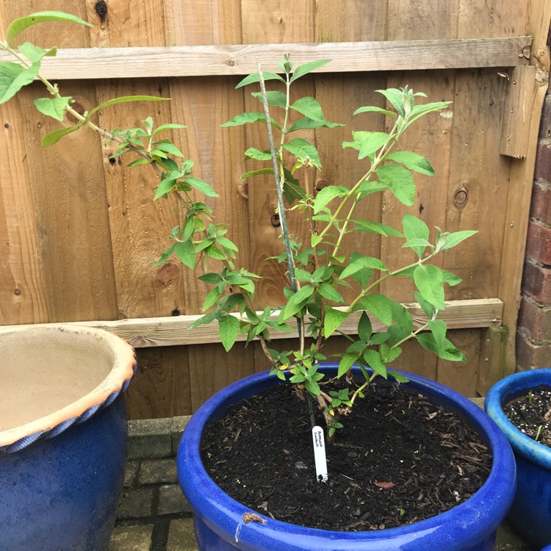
Is the paving stone near (x=149, y=438) in front of the white plastic plant label, as seen from the camera?
[A] No
[B] Yes
[A]
Tell me the distance from the camera to the green leaf near (x=39, y=19).
[A] 0.85 m
[B] 0.60 m
[C] 1.21 m
[C]
How far is the weathered wood plank near (x=210, y=330) from me, looking through this camera?
[A] 4.10 m
[B] 1.94 m
[B]
distance from camera to the surface at (x=376, y=389)?
[A] 1.68 m
[B] 1.06 m
[C] 0.67 m
[D] 2.66 m
[A]
